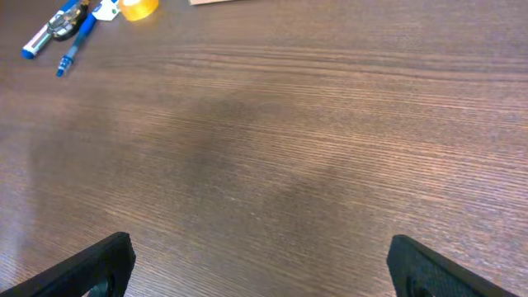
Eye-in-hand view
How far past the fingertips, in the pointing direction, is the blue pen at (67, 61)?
Approximately 313 mm.

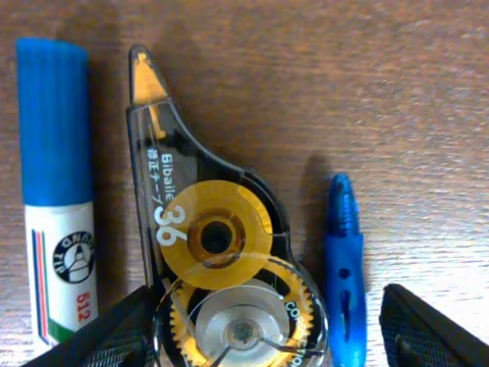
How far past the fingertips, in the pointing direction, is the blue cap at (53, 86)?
Approximately 9 mm.

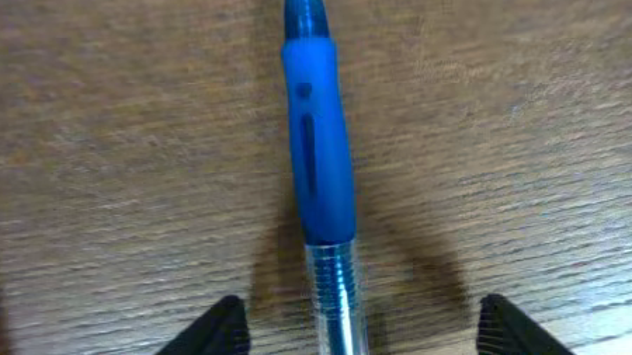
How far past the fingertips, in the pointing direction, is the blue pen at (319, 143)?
Approximately 14 mm.

